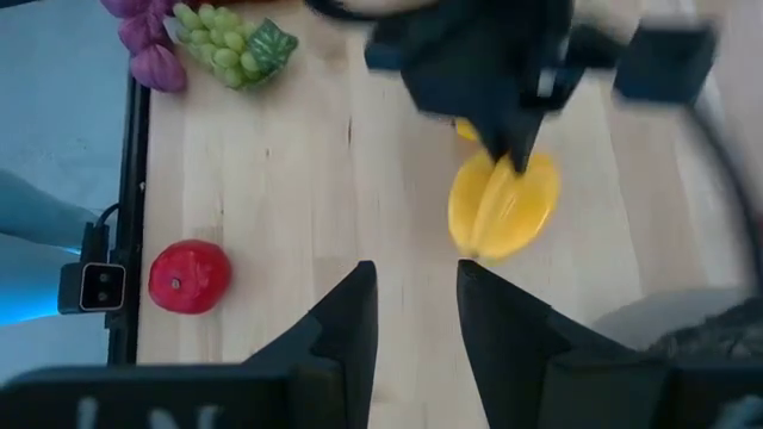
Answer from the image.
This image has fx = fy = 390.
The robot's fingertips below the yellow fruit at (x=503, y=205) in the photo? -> Yes.
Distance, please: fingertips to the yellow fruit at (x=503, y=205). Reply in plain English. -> Estimated at 183 millimetres.
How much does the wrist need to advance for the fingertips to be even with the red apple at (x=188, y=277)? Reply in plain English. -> Roughly 189 millimetres.
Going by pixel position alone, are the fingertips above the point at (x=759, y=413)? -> Yes.
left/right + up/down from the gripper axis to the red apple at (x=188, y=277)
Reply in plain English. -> It's 173 millimetres left and 108 millimetres down in the gripper's frame.
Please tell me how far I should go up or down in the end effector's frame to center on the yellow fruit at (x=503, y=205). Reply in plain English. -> Move the gripper 34 millimetres down.
